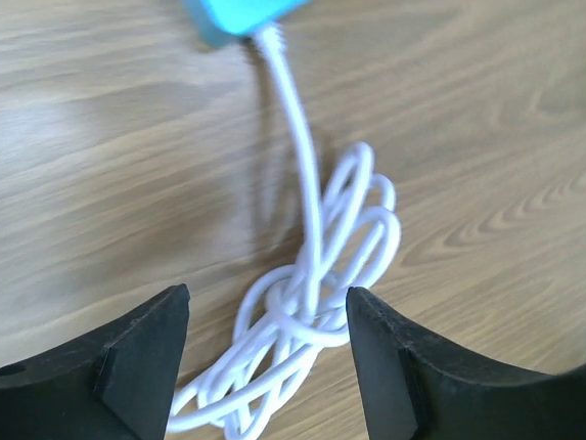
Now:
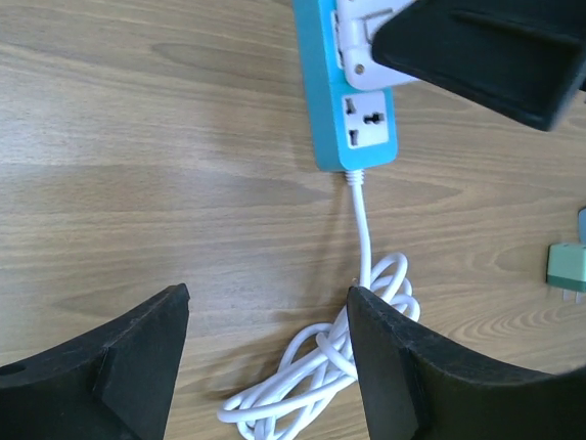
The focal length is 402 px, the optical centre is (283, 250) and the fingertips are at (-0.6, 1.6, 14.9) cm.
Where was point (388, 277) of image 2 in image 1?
[349, 190]
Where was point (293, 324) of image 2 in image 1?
[241, 279]
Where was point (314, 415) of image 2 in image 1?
[289, 395]
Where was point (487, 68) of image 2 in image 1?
out of view
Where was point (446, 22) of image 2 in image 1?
out of view
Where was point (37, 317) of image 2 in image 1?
out of view
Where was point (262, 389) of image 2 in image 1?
[216, 370]
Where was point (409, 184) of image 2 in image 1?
[366, 26]
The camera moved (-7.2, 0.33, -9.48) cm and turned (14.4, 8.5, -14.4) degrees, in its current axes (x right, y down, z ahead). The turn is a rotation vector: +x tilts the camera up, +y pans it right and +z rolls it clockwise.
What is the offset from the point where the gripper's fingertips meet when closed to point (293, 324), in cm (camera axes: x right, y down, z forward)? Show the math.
Same point in image 1: (241, 279)
Lens distortion: small
Corrected for the turn = (241, 279) rotated by (-14.4, -8.5, 14.4) degrees = (156, 366)
Parallax in x = 156 − 293 = -137 px
Pixels from centre = 156 − 283 = -127 px
Depth = (focal length × move right − pixels from centre × move ahead) ÷ parallax = (402 × (-7.2) − (-127) × (-9.48)) ÷ (-137) = (-2894.4 − 1203.96) ÷ (-137) = -4098.36 ÷ (-137) = 29.9 cm
Right of the camera = (x − centre x) × depth ÷ focal length = (293 − 283) × 29.9 ÷ 402 = 0.7 cm
Down from the camera = (y − centre y) × depth ÷ focal length = (324 − 250) × 29.9 ÷ 402 = 5.5 cm
Offset = (right, down, depth) − fingertips = (0.7, 5.5, 29.9) − (-0.6, 1.6, 14.9) = (1.3, 3.9, 15.0) cm
Between the fingers? no
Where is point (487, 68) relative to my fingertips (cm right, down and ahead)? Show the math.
Same point in image 1: out of view, so can't triangulate
Estimated depth ≈ 13.1 cm
Right of the camera ≈ 6.8 cm
Down from the camera ≈ -6.0 cm
Offset = (right, down, depth) − fingertips = (6.8, -6.0, 13.1) − (-0.6, 1.6, 14.9) = (7.4, -7.6, -1.8) cm
Between the fingers? no
